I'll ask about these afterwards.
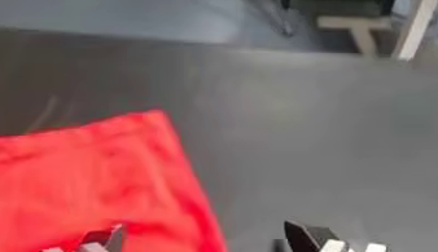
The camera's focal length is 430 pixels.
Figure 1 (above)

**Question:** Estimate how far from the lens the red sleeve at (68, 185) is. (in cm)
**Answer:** It's roughly 23.9 centimetres from the lens.

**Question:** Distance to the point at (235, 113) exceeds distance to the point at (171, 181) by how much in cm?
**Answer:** Something like 5.8 centimetres.

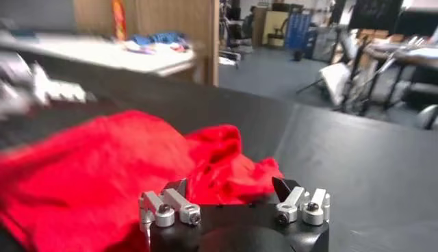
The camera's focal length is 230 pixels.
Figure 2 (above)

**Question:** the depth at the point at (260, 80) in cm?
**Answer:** Roughly 370.1 centimetres.

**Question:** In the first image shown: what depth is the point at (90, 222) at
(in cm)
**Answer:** I'd estimate 22.4 centimetres.

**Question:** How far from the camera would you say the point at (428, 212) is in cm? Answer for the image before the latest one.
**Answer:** The depth is 25.3 centimetres.

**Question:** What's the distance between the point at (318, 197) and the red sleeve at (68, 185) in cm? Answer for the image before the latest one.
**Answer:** My estimate is 14.6 centimetres.

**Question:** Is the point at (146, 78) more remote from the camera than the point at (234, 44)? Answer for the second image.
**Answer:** No

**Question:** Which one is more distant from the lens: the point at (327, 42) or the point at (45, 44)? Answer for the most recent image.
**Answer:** The more distant is the point at (327, 42).

